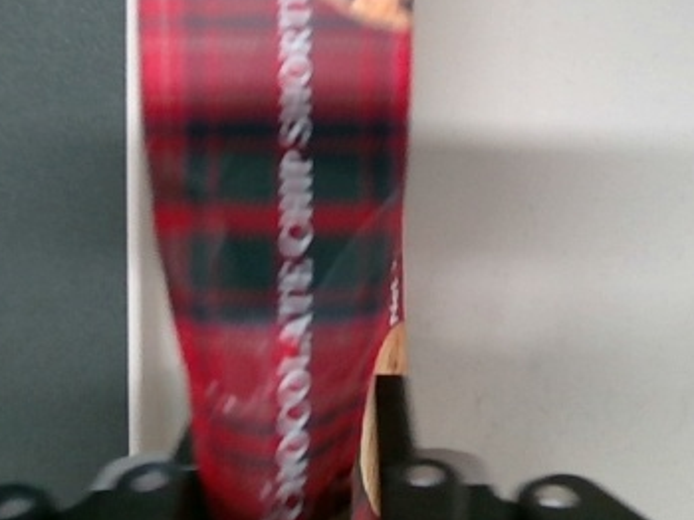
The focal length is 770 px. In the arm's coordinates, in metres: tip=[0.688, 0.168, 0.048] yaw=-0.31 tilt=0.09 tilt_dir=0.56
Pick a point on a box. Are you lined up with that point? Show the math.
Box: at (282, 171)
Spot straight below the gripper: (299, 405)
Offset right in the image ≈ -0.001 m
Offset up in the image ≈ 0.055 m
Image right, in the arm's axes = (cos(yaw), sin(yaw)) = (cos(-0.31), sin(-0.31)) = (0.952, -0.305)
Image up, in the arm's axes = (-sin(yaw), cos(yaw)) = (0.305, 0.952)
Move = offset right × image right + offset up × image up = -0.001 × (0.952, -0.305) + 0.055 × (0.305, 0.952) = (0.016, 0.053) m
New position = tip + move = (0.688, 0.168) + (0.016, 0.053) = (0.704, 0.221) m
Distance to move = √(0.016² + 0.053²) = 0.055 m
Lined up (within 0.02 m)? 0.055 ≥ 0.02, so no
